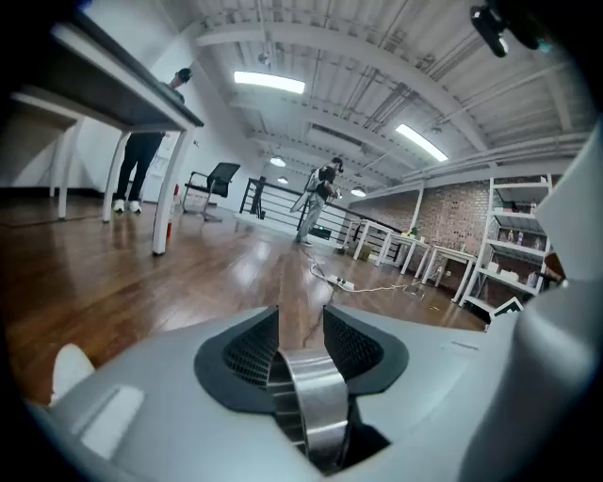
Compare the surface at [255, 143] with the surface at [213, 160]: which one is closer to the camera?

surface at [213, 160]

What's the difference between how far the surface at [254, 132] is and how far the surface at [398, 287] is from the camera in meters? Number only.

2.83

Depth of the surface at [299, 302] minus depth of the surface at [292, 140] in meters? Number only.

-3.78

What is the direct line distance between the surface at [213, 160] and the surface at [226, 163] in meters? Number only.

1.59

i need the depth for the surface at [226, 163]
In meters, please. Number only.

2.08

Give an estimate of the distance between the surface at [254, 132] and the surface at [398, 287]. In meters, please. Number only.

5.90

